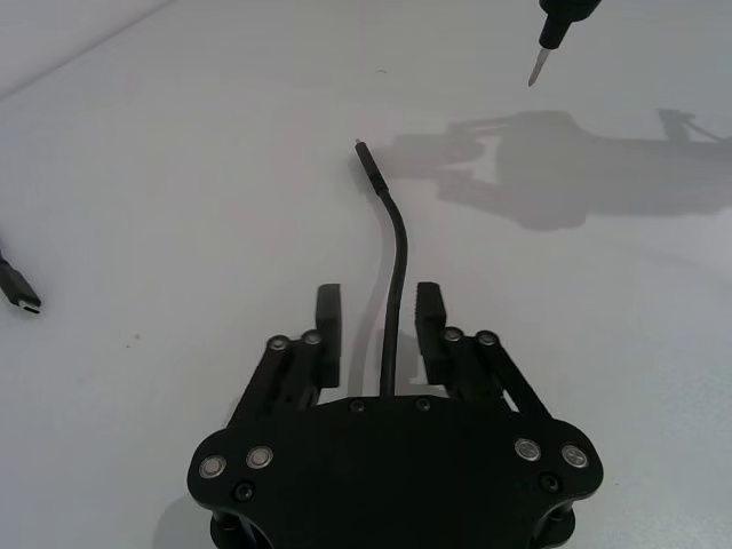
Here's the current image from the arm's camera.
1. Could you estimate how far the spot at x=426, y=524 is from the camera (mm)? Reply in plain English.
Maybe 83mm.
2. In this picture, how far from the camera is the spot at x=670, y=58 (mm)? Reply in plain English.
The spot at x=670, y=58 sits about 296mm away.
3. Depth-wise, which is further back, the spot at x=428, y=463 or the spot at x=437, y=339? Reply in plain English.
It's the spot at x=437, y=339.
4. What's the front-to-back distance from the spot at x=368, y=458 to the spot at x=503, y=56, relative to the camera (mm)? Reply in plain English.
Around 221mm deeper.
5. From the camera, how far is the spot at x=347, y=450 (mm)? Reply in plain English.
About 98mm.
